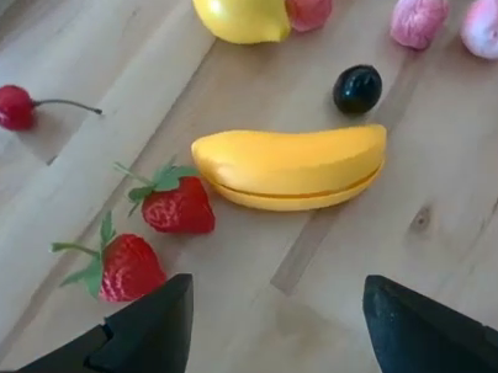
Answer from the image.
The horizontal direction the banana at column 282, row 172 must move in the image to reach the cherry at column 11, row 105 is left.
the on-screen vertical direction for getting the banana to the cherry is up
